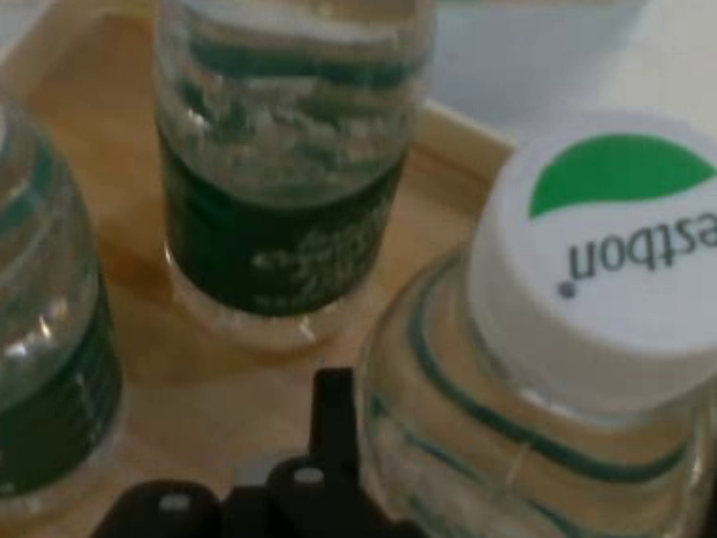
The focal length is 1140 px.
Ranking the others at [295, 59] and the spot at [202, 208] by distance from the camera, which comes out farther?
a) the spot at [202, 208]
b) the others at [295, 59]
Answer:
a) the spot at [202, 208]
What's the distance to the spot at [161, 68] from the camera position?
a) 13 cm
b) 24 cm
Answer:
b) 24 cm
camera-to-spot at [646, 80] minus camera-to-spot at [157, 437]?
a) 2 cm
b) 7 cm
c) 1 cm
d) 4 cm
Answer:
b) 7 cm
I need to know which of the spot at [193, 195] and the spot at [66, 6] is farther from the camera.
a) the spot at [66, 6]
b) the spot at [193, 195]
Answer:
a) the spot at [66, 6]
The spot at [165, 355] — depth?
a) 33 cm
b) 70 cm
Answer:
a) 33 cm
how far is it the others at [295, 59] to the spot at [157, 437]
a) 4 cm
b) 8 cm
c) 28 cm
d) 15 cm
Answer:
d) 15 cm
